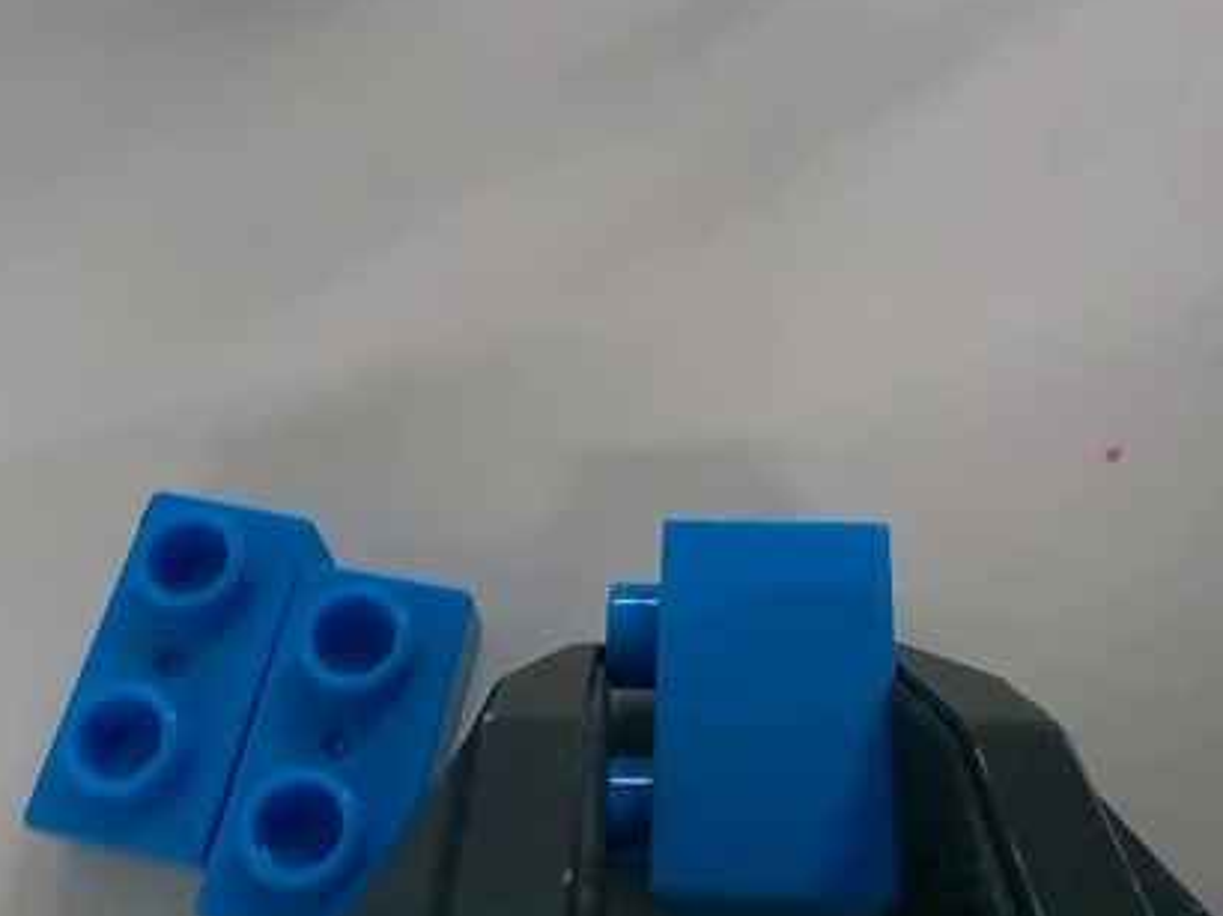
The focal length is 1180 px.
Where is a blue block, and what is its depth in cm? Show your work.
Pixel: (774, 717)
Edges: (753, 520), (753, 908)
Apparent span = 908 - 520 = 388 px
Actual span ≈ 3.0 cm
Distance = focal length · actual span / apparent span = 1180 · 3.0 / 388 = 9.1 cm
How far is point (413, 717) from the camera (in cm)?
10.1
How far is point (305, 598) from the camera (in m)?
0.103
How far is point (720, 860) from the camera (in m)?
0.084
